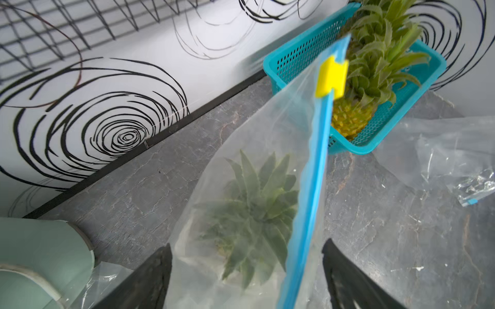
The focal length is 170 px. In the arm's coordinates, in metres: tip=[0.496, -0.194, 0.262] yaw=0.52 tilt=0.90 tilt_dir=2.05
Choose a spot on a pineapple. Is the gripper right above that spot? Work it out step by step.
Pineapple: at (387, 46)
Spot straight below the gripper: (237, 244)
Offset right in the picture ≈ 0.201 m
Offset up in the picture ≈ 0.238 m
Picture right, in the arm's axes = (cos(yaw), sin(yaw)) = (cos(0.52), sin(0.52)) = (0.868, 0.497)
Picture up, in the arm's axes = (-sin(yaw), cos(yaw)) = (-0.497, 0.868)
Move = offset right × picture right + offset up × picture up = 0.201 × (0.868, 0.497) + 0.238 × (-0.497, 0.868) = (0.056, 0.306) m
New position = tip + move = (0.496, -0.194) + (0.056, 0.306) = (0.552, 0.112) m
Length of the move = √(0.056² + 0.306²) = 0.311 m
Lined up (within 0.02 m)? 0.311 ≥ 0.02, so no
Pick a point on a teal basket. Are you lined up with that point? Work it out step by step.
Teal basket: at (286, 62)
Spot straight below the gripper: (237, 244)
Offset right in the picture ≈ 0.103 m
Offset up in the picture ≈ 0.357 m
Picture right, in the arm's axes = (cos(yaw), sin(yaw)) = (cos(0.52), sin(0.52)) = (0.868, 0.497)
Picture up, in the arm's axes = (-sin(yaw), cos(yaw)) = (-0.497, 0.868)
Move = offset right × picture right + offset up × picture up = 0.103 × (0.868, 0.497) + 0.357 × (-0.497, 0.868) = (-0.088, 0.361) m
New position = tip + move = (0.496, -0.194) + (-0.088, 0.361) = (0.408, 0.167) m
Length of the move = √((-0.088)² + 0.361²) = 0.372 m
Lined up (within 0.02 m)? 0.372 ≥ 0.02, so no
